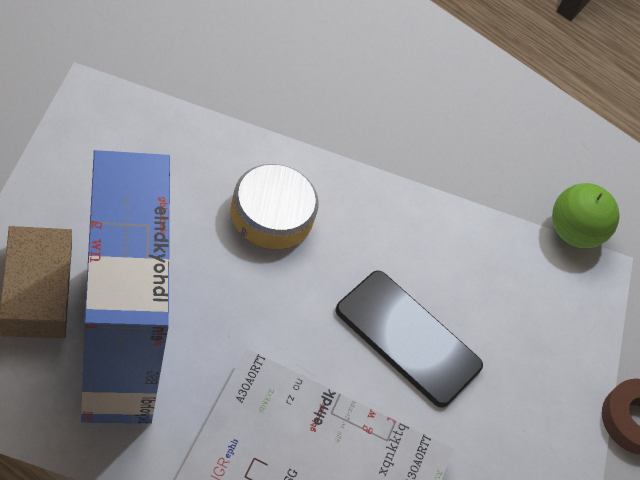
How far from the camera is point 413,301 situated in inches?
42.43

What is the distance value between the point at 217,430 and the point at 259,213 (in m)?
0.223

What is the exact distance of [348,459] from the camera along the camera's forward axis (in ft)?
3.163

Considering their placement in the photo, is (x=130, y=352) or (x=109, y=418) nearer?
(x=130, y=352)

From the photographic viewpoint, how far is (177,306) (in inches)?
40.67

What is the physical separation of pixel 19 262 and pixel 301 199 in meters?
0.277

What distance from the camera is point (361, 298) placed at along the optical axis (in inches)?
42.04

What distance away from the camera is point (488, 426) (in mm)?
1031

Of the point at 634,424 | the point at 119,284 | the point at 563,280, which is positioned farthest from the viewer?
the point at 563,280

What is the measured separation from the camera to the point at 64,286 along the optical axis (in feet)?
3.225

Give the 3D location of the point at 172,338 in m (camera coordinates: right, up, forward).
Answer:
(-0.137, -0.091, 1.015)

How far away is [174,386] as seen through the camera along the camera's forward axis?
990 mm

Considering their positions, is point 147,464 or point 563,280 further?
point 563,280

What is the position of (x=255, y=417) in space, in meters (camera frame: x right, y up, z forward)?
(-0.057, -0.157, 0.968)

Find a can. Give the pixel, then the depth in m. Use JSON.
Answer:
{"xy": [274, 206], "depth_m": 1.072}

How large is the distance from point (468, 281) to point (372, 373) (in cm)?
15.3

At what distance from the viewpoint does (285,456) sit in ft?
3.130

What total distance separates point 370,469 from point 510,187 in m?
0.380
